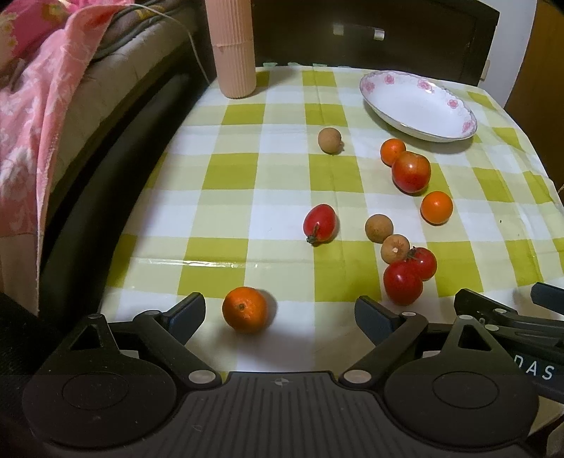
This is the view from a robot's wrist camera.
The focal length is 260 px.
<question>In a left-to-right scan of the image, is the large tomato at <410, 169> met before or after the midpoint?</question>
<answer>After.</answer>
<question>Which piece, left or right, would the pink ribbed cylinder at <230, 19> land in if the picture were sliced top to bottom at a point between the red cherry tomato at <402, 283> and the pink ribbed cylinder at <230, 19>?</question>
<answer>Left.</answer>
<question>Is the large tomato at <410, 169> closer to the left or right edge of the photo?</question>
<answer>Right.</answer>
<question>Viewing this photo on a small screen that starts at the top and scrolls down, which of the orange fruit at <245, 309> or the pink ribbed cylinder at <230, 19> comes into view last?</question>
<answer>The orange fruit.</answer>
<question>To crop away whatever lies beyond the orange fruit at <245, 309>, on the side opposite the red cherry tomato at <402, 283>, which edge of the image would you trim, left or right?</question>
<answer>Left.</answer>
